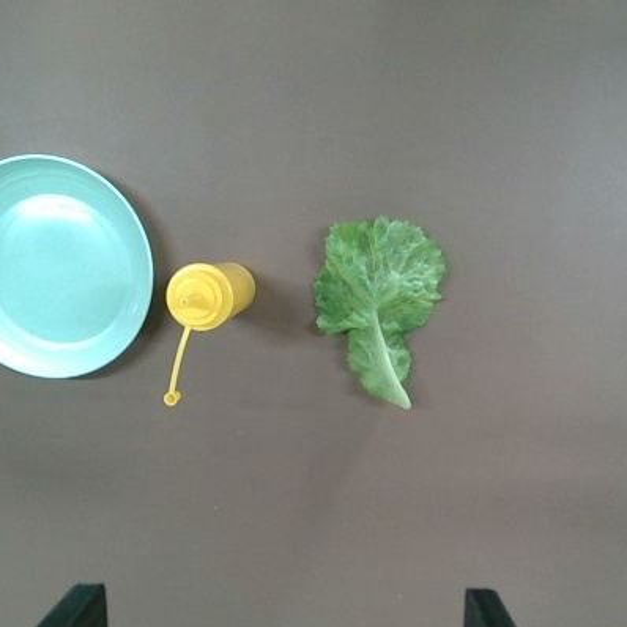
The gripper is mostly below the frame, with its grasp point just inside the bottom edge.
How far forward of the tool tip is the green lettuce leaf @ [385, 268], along the tool axis? Answer in a sentence. -> Depth-wise, along the approach, the green lettuce leaf @ [385, 268] lies in front of the fingers by 40.0 cm.
How far does the hand need to go straight ahead to be even with the yellow squeeze bottle @ [207, 295]? Answer in a sentence. -> The approach-axis offset between the TCP and the yellow squeeze bottle @ [207, 295] is 27.0 cm.
What's the planar correction from the current tool axis to the yellow squeeze bottle @ [207, 295]? Answer in a sentence. -> To point right at the yellow squeeze bottle @ [207, 295], I need to shift 7.2 cm left and 8.8 cm up.
Does the end effector have to travel left to line up with the green lettuce leaf @ [385, 268]? Reply YES or NO. -> NO
